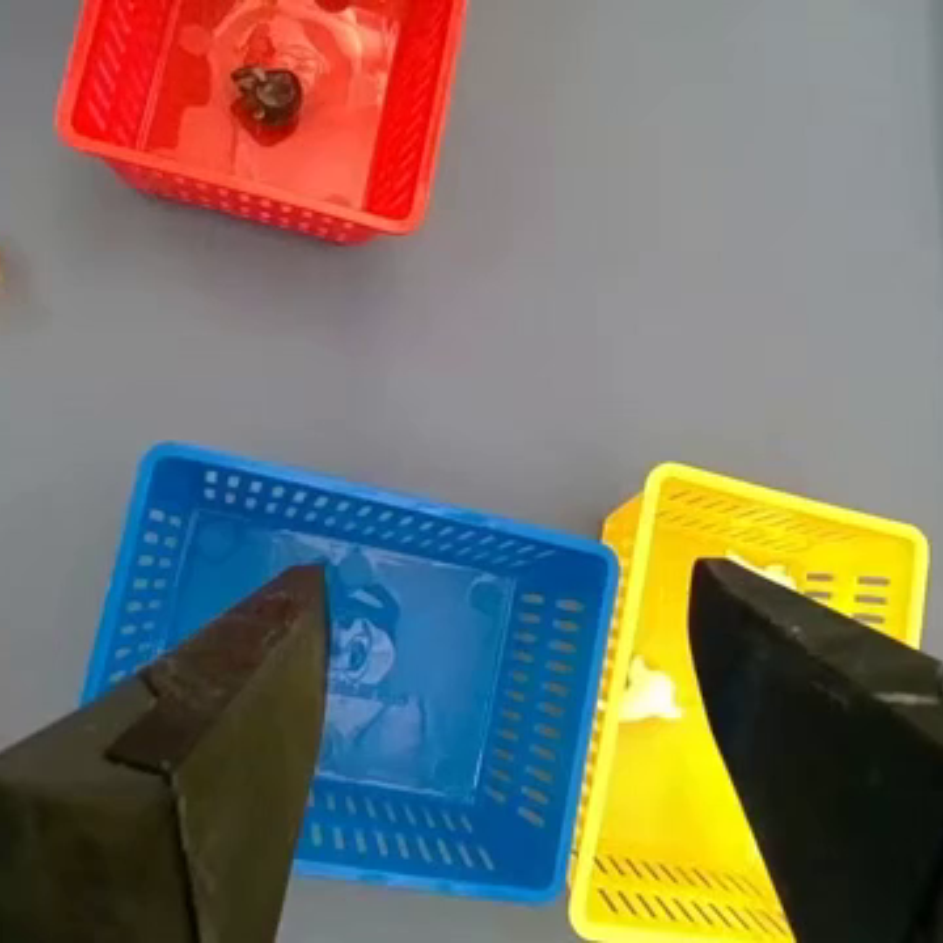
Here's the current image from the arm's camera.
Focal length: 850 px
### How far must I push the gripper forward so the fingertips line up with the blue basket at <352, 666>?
16.6 centimetres

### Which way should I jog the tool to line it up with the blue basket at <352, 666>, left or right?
Left

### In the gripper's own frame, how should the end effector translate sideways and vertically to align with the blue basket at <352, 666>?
3.7 centimetres left, then 11.9 centimetres down

